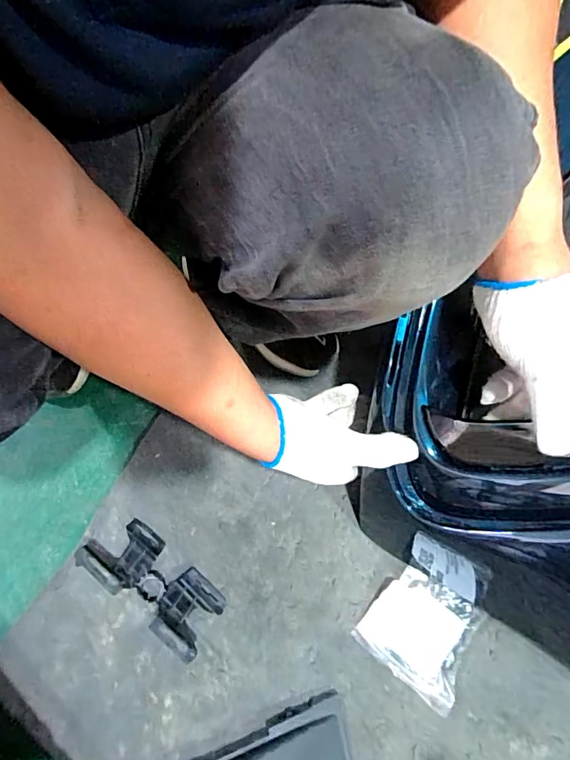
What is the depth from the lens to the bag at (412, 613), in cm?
48.8
